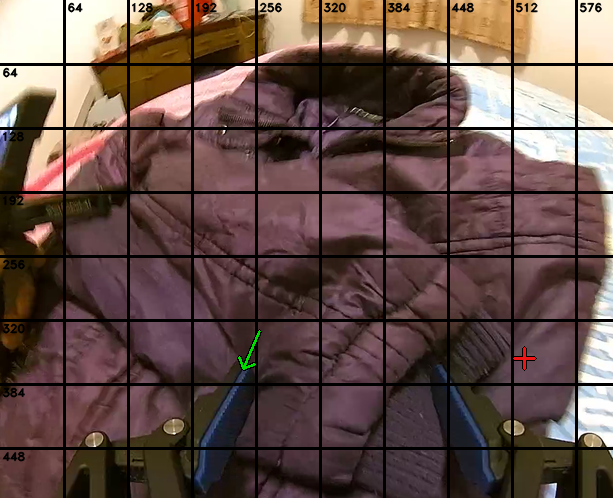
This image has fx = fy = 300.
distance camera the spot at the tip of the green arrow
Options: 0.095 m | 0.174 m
0.095 m

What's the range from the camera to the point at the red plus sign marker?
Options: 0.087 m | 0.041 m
0.087 m

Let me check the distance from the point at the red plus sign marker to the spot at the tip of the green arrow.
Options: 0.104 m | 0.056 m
0.104 m

